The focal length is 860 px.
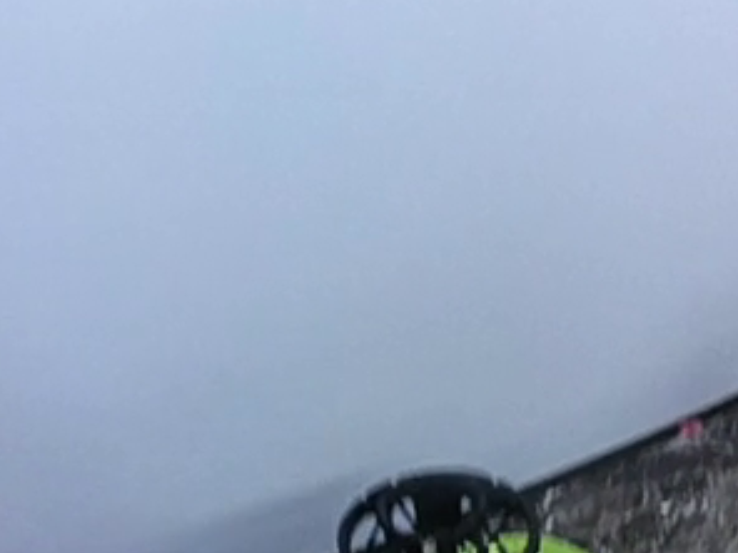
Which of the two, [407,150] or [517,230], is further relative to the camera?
[517,230]

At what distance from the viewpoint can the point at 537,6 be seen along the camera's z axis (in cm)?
54.8

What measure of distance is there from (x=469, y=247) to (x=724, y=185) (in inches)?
9.42

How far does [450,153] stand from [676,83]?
7.69 inches

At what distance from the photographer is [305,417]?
606 mm

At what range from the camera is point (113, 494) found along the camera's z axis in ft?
1.883

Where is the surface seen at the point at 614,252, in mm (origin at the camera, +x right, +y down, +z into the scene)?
(192, -18, 651)

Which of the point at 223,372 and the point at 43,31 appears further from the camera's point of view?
the point at 223,372

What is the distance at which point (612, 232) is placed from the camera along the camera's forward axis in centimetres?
64.1

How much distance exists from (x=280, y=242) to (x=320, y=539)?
0.251 metres

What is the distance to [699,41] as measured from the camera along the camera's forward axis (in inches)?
23.78

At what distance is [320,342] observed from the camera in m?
0.587

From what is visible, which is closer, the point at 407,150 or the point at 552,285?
the point at 407,150

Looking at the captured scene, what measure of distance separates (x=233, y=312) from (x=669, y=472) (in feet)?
1.254

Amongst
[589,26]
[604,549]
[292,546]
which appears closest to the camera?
[589,26]

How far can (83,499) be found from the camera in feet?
1.860

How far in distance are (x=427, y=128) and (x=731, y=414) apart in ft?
1.312

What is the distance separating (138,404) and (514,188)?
0.982 feet

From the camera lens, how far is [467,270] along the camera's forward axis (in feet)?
1.991

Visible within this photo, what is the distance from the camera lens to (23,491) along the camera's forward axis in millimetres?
549

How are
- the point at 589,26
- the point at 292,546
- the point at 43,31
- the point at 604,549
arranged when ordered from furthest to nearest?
the point at 292,546, the point at 604,549, the point at 589,26, the point at 43,31

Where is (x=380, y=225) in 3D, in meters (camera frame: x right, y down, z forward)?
(0.007, -0.034, 0.569)

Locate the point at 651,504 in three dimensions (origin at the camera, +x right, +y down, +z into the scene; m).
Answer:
(0.222, 0.182, 0.638)
